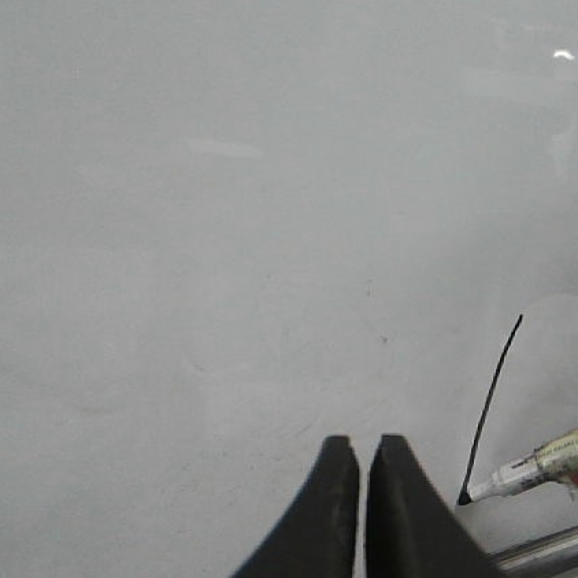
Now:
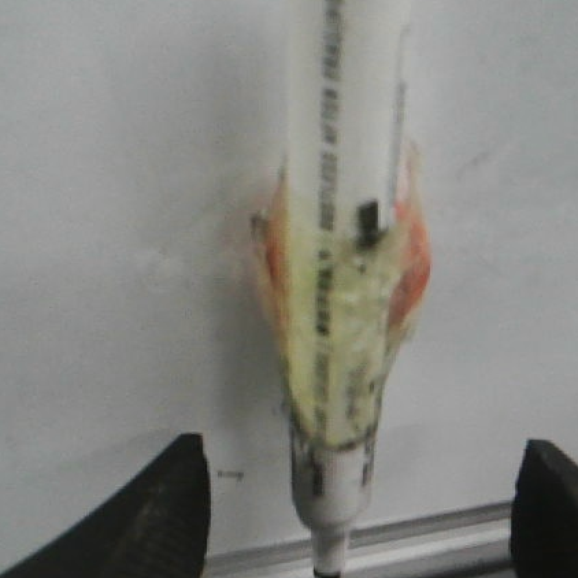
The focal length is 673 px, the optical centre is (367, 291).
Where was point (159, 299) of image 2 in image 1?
[157, 517]
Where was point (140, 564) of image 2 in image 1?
on the gripper
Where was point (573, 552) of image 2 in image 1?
on the gripper
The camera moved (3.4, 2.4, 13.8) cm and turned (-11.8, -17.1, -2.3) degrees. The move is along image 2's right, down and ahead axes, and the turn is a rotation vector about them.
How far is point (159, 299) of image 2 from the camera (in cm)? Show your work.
In image 1: (157, 517)
Lens distortion: small
With the camera's turn undone = (157, 517) rotated by (11.8, 17.1, 2.3) degrees = (364, 359)
Shift in x = 364 − 159 = 205 px
Pixels from centre = 364 − 367 = -3 px
Depth = (focal length × move right − pixels from centre × move ahead) ÷ shift = (673 × 3.4 − (-3) × 13.8) ÷ 205 = (2288.2 − (-41.4)) ÷ 205 = 2329.6 ÷ 205 = 11.4 cm
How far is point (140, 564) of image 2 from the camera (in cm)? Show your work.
In image 1: it moves with the camera, so can't triangulate
Estimated depth ≈ 7.9 cm
